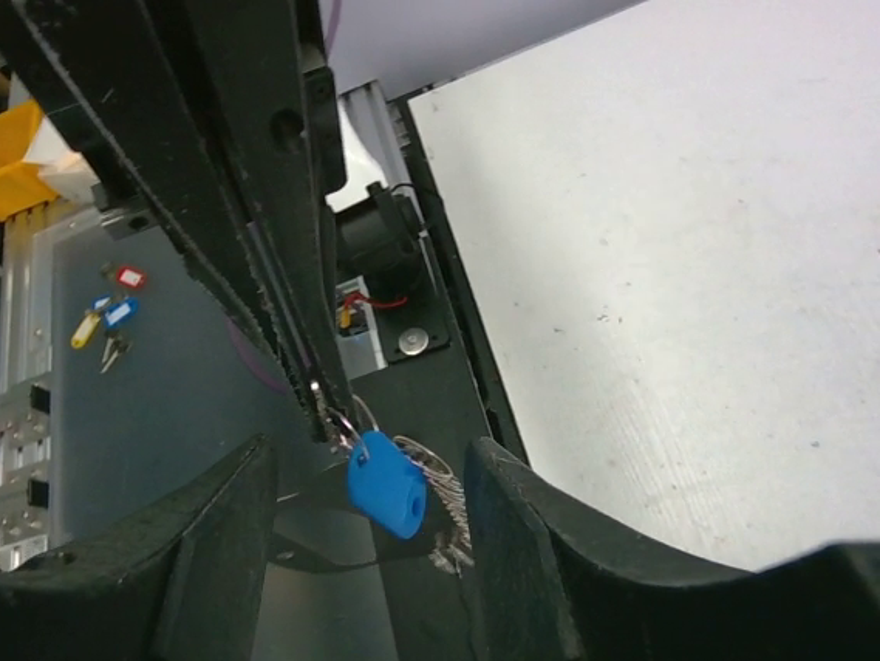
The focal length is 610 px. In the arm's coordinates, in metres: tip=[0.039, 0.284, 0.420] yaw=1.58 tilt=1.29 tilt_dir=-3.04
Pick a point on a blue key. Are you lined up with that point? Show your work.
Blue key: pixel (387, 486)
Where the gripper would land if lowered straight down: (415, 484)
Gap right in the picture: about -0.007 m
Gap up in the picture: about -0.001 m
Picture right, in the arm's axes = (cos(yaw), sin(yaw)) = (cos(1.58), sin(1.58)) = (-0.009, 1.000)
Picture up, in the arm's axes = (-sin(yaw), cos(yaw)) = (-1.000, -0.009)
Move = gap right * picture right + gap up * picture up = -0.007 * (-0.009, 1.000) + (-0.001) * (-1.000, -0.009) = (0.001, -0.007) m
Target = tip + move = (0.039, 0.284) + (0.001, -0.007) = (0.040, 0.277) m
Length of the move = sqrt(0.001^2 + (-0.007)^2) = 0.007 m
Lined up (within 0.02 m)? 0.007 < 0.02, so yes
